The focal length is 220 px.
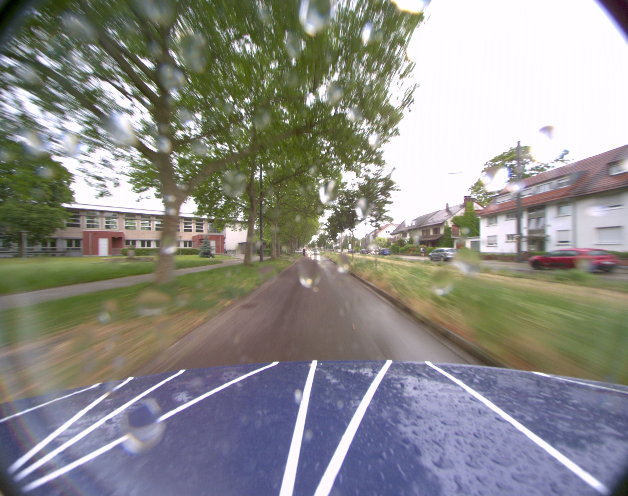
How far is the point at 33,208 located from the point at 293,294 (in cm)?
3901

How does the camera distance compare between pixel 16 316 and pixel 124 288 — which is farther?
pixel 124 288

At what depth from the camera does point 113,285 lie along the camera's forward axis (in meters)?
9.26

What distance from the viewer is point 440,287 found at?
20.2ft

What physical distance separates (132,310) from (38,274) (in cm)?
822

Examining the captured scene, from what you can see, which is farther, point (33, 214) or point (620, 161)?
point (33, 214)

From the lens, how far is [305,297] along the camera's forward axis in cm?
787

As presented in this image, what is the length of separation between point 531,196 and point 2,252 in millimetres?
67679

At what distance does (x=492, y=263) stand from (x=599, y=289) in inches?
603

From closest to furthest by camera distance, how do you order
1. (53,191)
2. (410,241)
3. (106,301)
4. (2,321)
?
(2,321) < (106,301) < (53,191) < (410,241)

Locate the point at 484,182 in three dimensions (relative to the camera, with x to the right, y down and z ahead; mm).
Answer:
(37170, -14833, 48531)

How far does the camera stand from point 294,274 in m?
14.1

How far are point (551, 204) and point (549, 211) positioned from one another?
656 millimetres

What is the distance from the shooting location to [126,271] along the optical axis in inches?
463

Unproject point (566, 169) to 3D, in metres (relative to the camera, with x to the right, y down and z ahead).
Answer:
(28.65, -9.24, 25.19)

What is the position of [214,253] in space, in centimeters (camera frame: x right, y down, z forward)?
(-1629, 53, 3550)

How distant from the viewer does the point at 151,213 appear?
141 ft

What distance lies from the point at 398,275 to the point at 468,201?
40.5m

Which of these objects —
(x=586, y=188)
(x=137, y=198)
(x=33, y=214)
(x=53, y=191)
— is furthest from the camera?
(x=53, y=191)

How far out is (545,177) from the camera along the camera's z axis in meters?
27.3

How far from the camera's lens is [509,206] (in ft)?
92.1

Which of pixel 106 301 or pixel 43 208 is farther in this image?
pixel 43 208

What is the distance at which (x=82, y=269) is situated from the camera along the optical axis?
36.6ft
